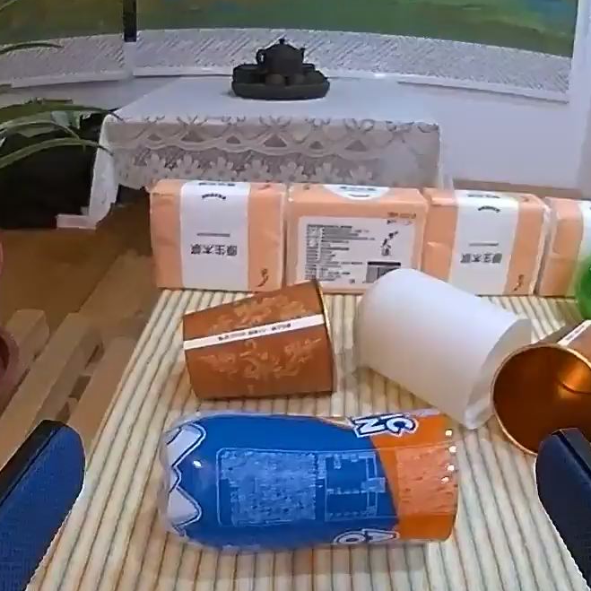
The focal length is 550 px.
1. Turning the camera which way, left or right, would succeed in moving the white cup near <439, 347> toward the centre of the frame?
right
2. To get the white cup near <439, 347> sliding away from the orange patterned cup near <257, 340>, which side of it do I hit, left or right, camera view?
left
